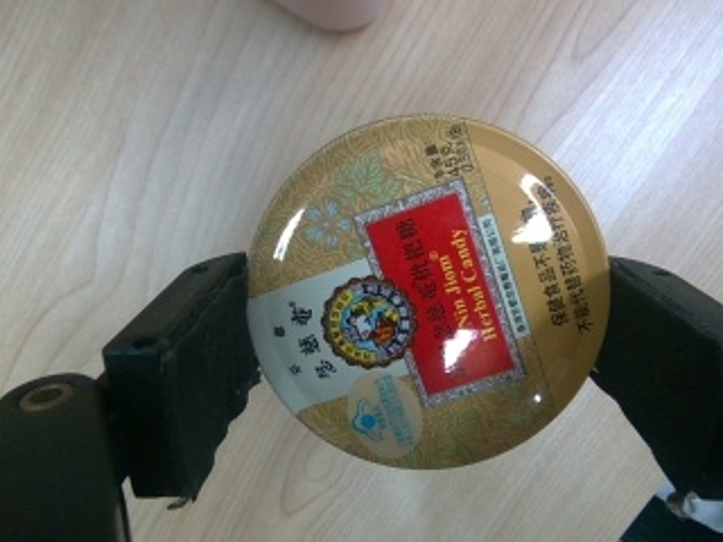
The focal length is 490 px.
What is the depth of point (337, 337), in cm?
9.1
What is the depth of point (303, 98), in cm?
18.7
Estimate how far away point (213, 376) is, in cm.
7.9
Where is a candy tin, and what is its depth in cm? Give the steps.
Location: (428, 287)
Endpoints: (249, 292), (608, 292)
Size in pixels = 608 − 249 = 359 px
Actual size ≈ 6.7 cm
Distance = focal length × actual size ÷ size in pixels = 490 × 6.7 ÷ 359 = 9.1 cm
